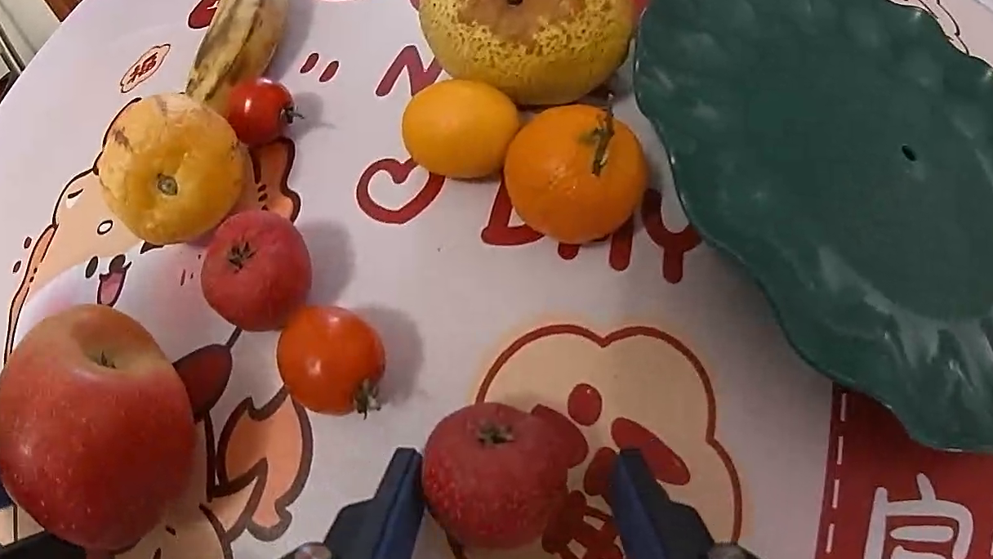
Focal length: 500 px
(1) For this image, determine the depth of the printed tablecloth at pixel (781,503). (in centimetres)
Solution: 12.0 centimeters.
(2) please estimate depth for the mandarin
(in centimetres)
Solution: 12.1 centimeters.
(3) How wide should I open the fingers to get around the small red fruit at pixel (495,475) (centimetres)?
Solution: 3.1 centimeters.
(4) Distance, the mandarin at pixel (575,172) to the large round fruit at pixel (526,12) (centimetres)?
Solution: 5.5 centimeters.
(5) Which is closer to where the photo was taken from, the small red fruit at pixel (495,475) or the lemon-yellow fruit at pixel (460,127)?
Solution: The small red fruit.
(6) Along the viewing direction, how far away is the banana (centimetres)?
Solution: 15.7 centimeters.
